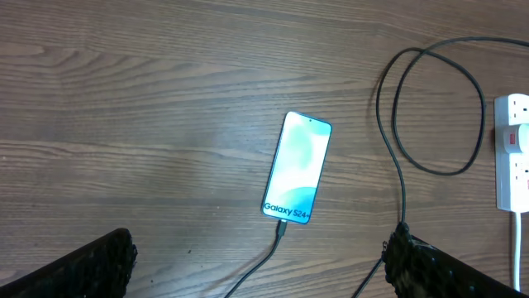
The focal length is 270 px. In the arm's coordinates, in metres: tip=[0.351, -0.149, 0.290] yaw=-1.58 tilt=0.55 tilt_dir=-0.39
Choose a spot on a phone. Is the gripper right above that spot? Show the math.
Phone: at (306, 133)
Where the gripper would land: (217, 183)
Gap right in the picture ≈ 0.129 m
Gap up in the picture ≈ 0.074 m
Picture right, in the arm's axes = (cos(yaw), sin(yaw)) = (cos(-1.58), sin(-1.58)) = (-0.009, -1.000)
Picture up, in the arm's axes = (-sin(yaw), cos(yaw)) = (1.000, -0.009)
Move = gap right × picture right + gap up × picture up = 0.129 × (-0.009, -1.000) + 0.074 × (1.000, -0.009) = (0.073, -0.130) m
New position = tip + move = (0.351, -0.149) + (0.073, -0.130) = (0.424, -0.279) m
Length of the move = √(0.073² + (-0.130)²) = 0.149 m
Lined up (within 0.02 m)? 0.149 ≥ 0.02, so no
